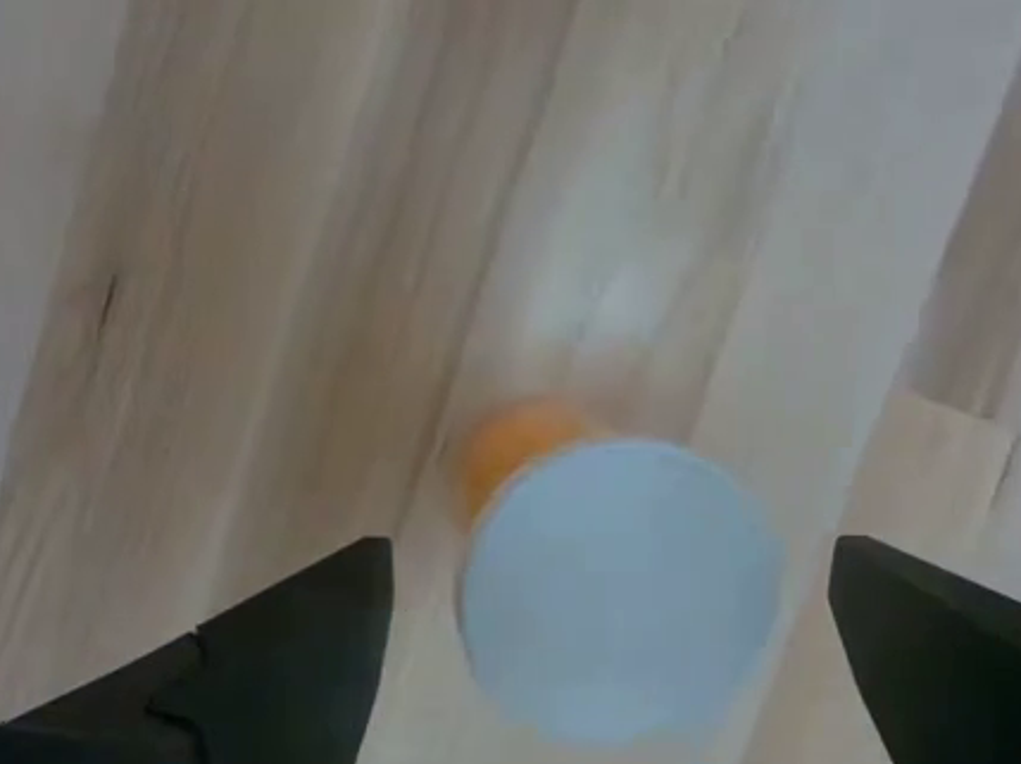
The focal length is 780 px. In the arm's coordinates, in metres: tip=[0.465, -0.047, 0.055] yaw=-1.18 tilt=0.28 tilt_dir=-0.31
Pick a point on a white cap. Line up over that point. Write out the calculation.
White cap: pixel (615, 584)
Where the gripper would land: (612, 564)
Offset right in the image ≈ -0.001 m
Offset up in the image ≈ -0.002 m
Image right, in the arm's axes = (cos(yaw), sin(yaw)) = (cos(-1.18), sin(-1.18)) = (0.381, -0.925)
Image up, in the arm's axes = (-sin(yaw), cos(yaw)) = (0.925, 0.381)
Move = offset right * image right + offset up * image up = -0.001 * (0.381, -0.925) + (-0.002) * (0.925, 0.381) = (-0.002, 0.000) m
New position = tip + move = (0.465, -0.047) + (-0.002, 0.000) = (0.463, -0.047) m
Distance to move = sqrt((-0.002)^2 + 0.000^2) = 0.002 m
Lined up before moving (within 0.02 m)? 0.002 < 0.02, so yes
